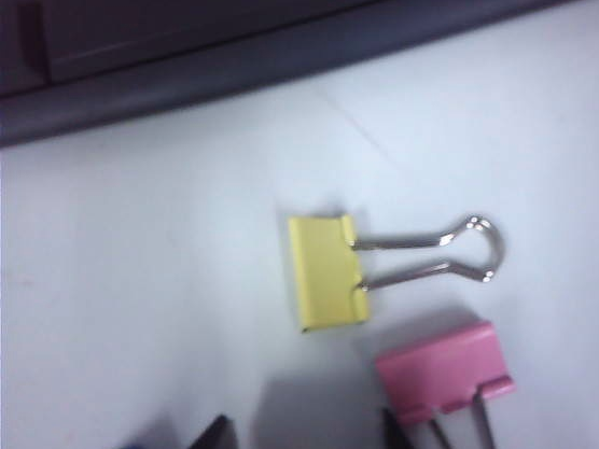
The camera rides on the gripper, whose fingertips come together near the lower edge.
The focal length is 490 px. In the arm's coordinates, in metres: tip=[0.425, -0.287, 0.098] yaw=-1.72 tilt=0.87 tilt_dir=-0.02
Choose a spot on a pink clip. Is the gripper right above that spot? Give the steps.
Pink clip: pixel (434, 375)
Where the gripper would land: (313, 426)
Gap right in the picture ≈ 0.025 m
Gap up in the picture ≈ 0.011 m
Picture right, in the arm's axes = (cos(yaw), sin(yaw)) = (cos(-1.72), sin(-1.72)) = (-0.149, -0.989)
Picture up, in the arm's axes = (-sin(yaw), cos(yaw)) = (0.989, -0.149)
Move = gap right * picture right + gap up * picture up = 0.025 * (-0.149, -0.989) + 0.011 * (0.989, -0.149) = (0.007, -0.026) m
Target = tip + move = (0.425, -0.287) + (0.007, -0.026) = (0.432, -0.313) m
Length of the move = sqrt(0.007^2 + (-0.026)^2) = 0.027 m
Lined up (within 0.02 m)? 0.027 >= 0.02, so no
